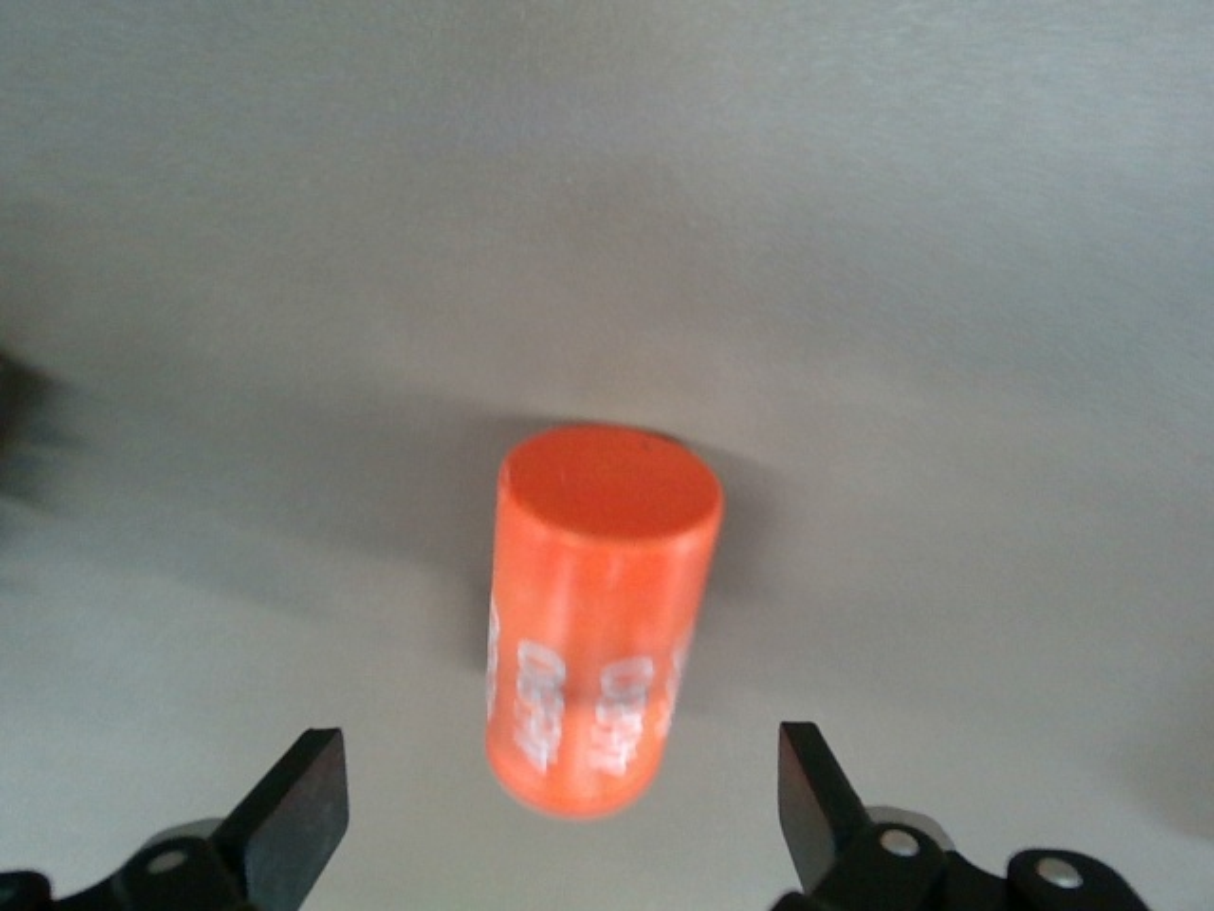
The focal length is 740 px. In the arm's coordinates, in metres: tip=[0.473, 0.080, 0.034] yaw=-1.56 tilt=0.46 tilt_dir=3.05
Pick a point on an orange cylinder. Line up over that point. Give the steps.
Orange cylinder: pixel (609, 511)
Where the gripper would land: (566, 741)
Error right in the image ≈ 0.011 m
Error up in the image ≈ 0.056 m
Image right, in the arm's axes = (cos(yaw), sin(yaw)) = (cos(-1.56), sin(-1.56)) = (0.011, -1.000)
Image up, in the arm's axes = (-sin(yaw), cos(yaw)) = (1.000, 0.011)
Move = error right · image right + error up · image up = 0.011 · (0.011, -1.000) + 0.056 · (1.000, 0.011) = (0.056, -0.010) m
Goal = tip + move = (0.473, 0.080) + (0.056, -0.010) = (0.529, 0.070) m
Length of the move = √(0.056² + (-0.010)²) = 0.057 m
Lined up to begin with (within 0.02 m)? 0.057 ≥ 0.02, so no
